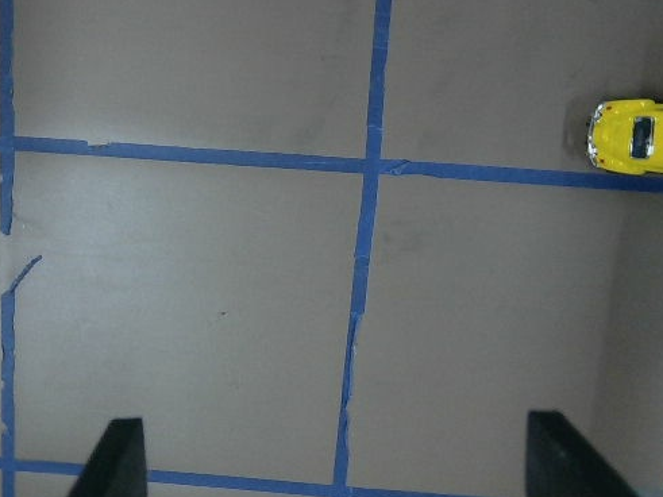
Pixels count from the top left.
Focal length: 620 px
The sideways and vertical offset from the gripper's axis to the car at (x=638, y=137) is 0.203 metres to the right and 0.077 metres up.
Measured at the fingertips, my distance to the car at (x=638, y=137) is 0.316 metres.
